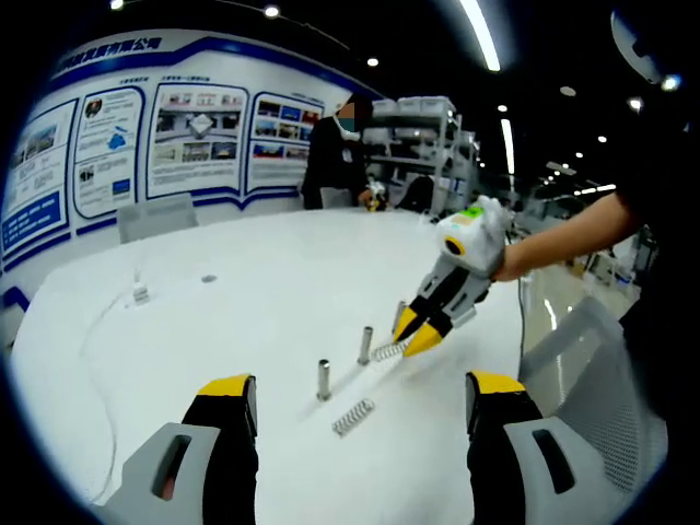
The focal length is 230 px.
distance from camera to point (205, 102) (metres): 1.31
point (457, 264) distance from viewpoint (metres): 0.27
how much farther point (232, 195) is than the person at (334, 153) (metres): 0.51
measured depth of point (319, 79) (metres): 2.09
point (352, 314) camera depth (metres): 0.41
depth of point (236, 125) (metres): 1.66
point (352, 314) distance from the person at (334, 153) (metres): 1.33
